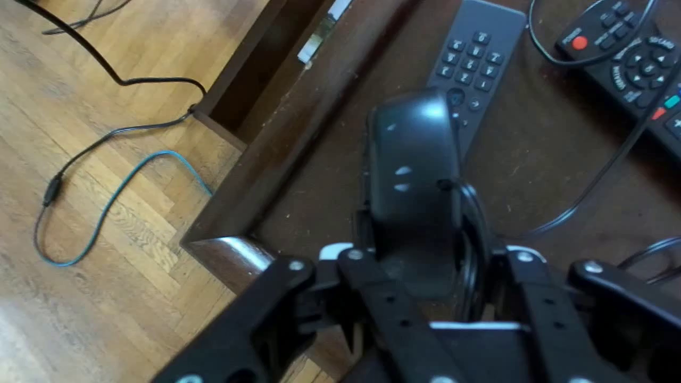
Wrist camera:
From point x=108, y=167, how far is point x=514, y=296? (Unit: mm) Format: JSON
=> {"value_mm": 1215}
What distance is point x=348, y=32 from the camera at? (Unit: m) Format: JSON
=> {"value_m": 0.281}
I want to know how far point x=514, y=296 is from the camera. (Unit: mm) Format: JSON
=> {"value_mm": 104}
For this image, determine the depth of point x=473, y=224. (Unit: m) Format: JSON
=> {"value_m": 0.155}
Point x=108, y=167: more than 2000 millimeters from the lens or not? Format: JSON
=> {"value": false}
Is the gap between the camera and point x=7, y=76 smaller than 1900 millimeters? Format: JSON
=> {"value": true}
